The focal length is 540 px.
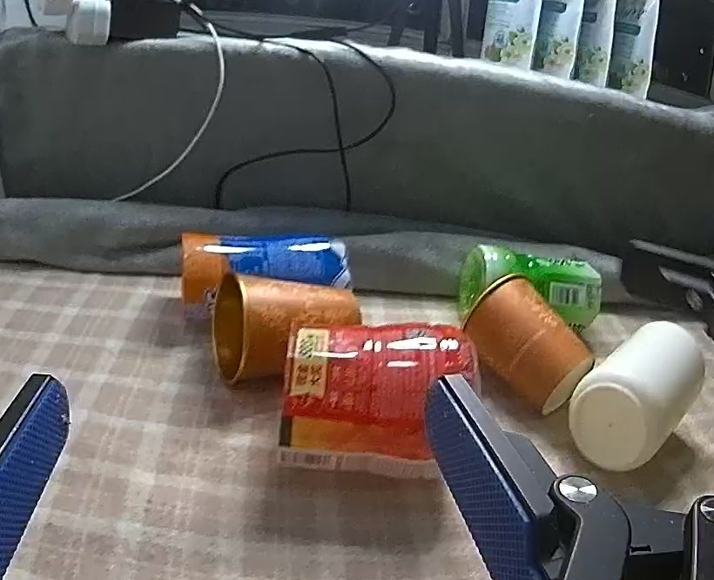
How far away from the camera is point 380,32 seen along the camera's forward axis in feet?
3.74

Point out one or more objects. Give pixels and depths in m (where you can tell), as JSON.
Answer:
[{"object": "blue-labelled bottle", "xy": [271, 258], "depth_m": 0.376}, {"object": "green bottle", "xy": [535, 281]}, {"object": "checked cloth", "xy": [169, 545], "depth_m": 0.222}, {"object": "red cup", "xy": [374, 399], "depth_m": 0.249}, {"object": "orange cup", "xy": [528, 345], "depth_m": 0.344}, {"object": "grey cushion", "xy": [388, 145], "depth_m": 0.463}]

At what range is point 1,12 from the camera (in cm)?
43.1

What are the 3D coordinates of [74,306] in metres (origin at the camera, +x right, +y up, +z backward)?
(-0.218, -0.016, -0.376)

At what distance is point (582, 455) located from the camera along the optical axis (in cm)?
32.2

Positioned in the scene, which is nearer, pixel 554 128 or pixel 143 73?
pixel 143 73

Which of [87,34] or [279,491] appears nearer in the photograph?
[279,491]

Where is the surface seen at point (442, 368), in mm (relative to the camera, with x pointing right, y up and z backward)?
(42, -38, -255)

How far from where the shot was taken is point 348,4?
112.5 cm

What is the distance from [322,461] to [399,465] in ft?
0.13

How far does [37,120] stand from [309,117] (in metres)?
0.25

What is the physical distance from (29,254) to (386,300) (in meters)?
0.32

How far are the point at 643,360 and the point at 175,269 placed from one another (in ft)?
1.20

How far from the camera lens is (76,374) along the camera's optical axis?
310 millimetres

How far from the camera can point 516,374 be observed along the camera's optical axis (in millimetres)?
349

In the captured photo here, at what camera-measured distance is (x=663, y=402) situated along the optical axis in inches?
10.92

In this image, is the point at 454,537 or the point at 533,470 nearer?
the point at 533,470

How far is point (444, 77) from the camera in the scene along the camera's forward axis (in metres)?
0.44
